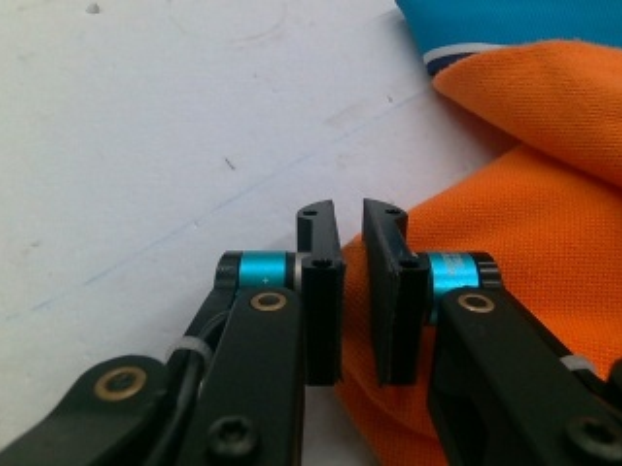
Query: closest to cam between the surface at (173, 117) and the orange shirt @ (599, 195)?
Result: the orange shirt @ (599, 195)
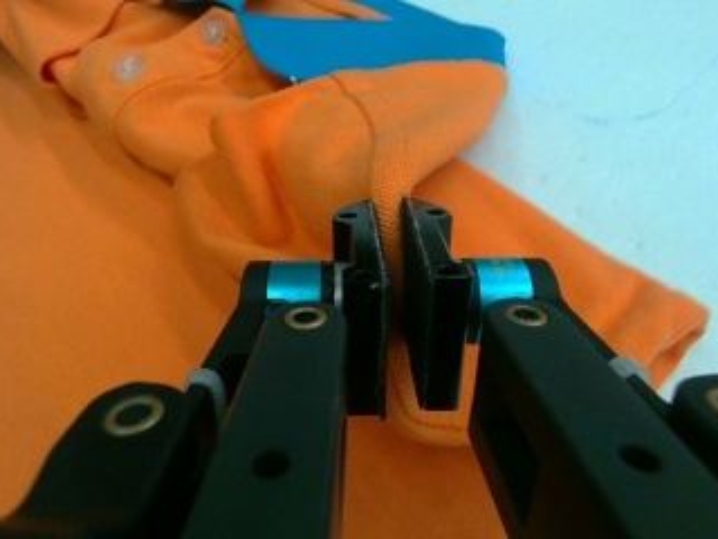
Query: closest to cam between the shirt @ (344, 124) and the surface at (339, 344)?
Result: the surface at (339, 344)
